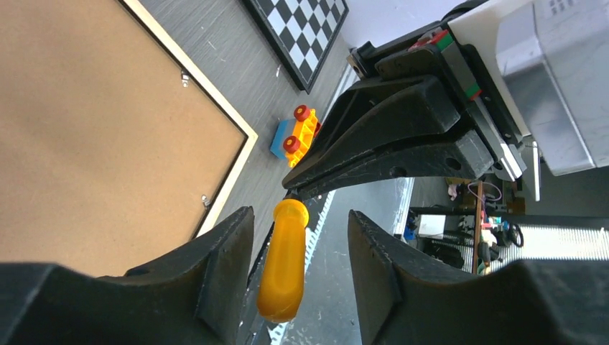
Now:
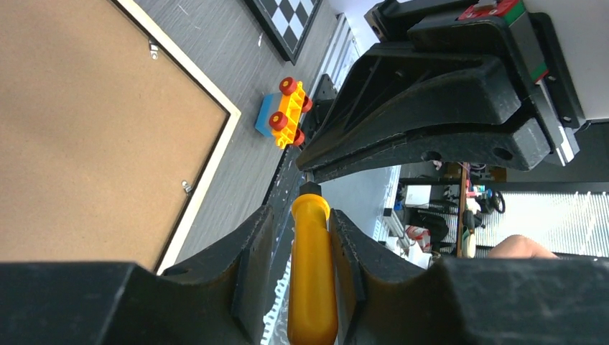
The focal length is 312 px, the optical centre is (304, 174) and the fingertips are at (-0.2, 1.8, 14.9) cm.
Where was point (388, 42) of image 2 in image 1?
[366, 78]
